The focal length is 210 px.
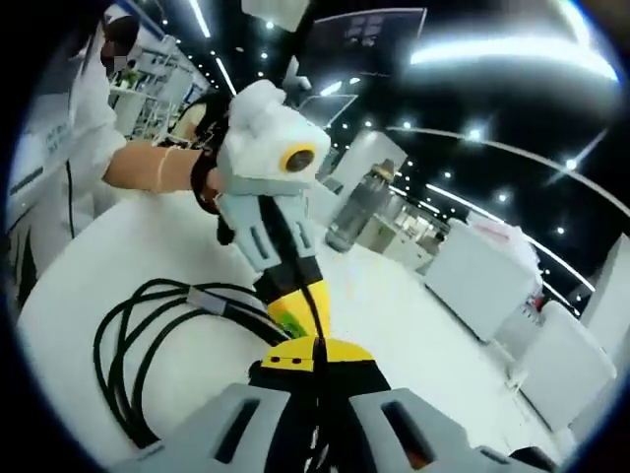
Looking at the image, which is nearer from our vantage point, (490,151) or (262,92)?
(262,92)

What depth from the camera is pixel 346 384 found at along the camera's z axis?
6.4 cm

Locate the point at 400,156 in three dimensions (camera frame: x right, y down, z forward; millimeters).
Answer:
(1996, -2190, 5035)

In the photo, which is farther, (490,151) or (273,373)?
(490,151)

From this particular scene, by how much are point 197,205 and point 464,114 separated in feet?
11.72

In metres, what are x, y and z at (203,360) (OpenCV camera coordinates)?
(-0.082, 0.082, 0.103)

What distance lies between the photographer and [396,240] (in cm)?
308.9

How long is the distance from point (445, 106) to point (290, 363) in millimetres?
3720

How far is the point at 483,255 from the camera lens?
1.782ft

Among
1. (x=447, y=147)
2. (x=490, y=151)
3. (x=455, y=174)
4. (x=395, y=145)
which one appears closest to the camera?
(x=490, y=151)

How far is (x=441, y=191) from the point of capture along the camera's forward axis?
194.16 inches

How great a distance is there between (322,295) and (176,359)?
0.405 feet

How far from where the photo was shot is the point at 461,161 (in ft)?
11.76

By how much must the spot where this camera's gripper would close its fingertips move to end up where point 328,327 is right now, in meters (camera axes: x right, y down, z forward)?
(-0.009, 0.016, 0.027)

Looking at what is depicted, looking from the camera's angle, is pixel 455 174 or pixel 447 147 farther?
pixel 455 174

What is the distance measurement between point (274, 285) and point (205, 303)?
0.208 ft

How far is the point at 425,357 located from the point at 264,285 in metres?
0.28

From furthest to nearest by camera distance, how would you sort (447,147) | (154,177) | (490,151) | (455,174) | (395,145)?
(395,145) → (455,174) → (447,147) → (490,151) → (154,177)

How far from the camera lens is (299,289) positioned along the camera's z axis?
0.15 m

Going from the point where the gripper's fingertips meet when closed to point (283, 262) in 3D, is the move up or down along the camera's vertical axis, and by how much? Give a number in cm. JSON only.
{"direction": "up", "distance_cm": 3.5}

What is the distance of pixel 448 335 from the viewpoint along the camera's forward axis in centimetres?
38.9

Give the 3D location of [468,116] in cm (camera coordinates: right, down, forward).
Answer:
(218.0, -185.4, 222.5)

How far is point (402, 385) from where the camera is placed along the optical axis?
0.18 metres

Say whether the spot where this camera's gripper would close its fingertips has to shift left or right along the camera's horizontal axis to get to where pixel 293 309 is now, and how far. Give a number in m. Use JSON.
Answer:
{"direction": "left", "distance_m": 0.034}

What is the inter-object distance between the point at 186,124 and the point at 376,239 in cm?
348.7

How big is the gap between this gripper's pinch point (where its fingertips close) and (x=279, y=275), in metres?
0.06

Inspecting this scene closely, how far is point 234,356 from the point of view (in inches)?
4.83
